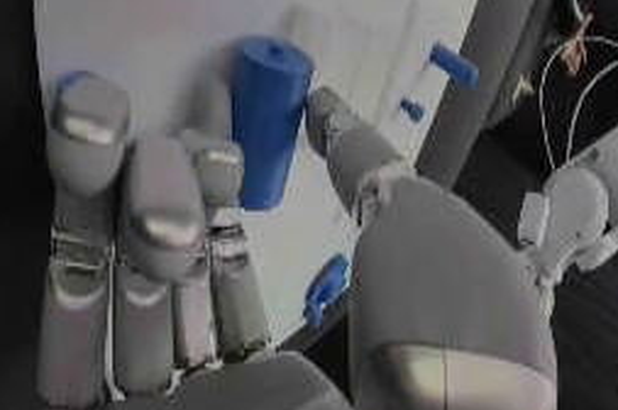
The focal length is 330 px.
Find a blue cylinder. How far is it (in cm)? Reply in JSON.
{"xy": [272, 76], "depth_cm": 12.8}
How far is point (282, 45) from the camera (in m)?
0.139
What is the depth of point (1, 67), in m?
0.081
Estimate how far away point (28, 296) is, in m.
0.123
